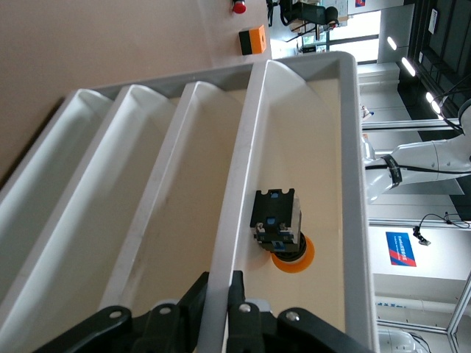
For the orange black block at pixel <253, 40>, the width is 3 inches.
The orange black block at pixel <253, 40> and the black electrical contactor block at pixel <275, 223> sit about 32 inches from each other.
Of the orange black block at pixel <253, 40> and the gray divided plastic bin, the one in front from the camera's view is the gray divided plastic bin.
